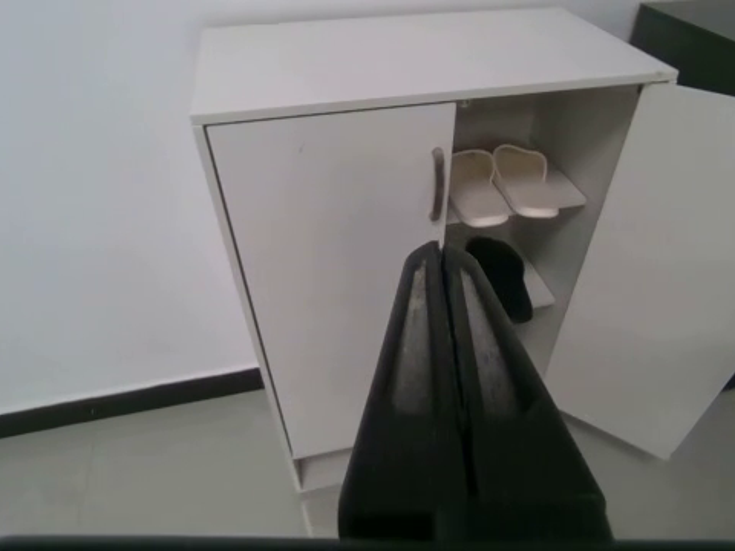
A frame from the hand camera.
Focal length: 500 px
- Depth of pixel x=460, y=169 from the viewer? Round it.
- ~30 inches
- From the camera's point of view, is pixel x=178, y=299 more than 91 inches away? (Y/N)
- N
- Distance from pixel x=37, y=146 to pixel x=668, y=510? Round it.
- ~53 inches
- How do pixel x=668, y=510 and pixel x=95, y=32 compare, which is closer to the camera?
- Pixel x=95, y=32
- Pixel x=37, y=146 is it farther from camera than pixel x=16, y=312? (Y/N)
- N
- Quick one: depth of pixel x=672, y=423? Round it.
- ~33 inches
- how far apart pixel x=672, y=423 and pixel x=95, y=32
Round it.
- ~43 inches
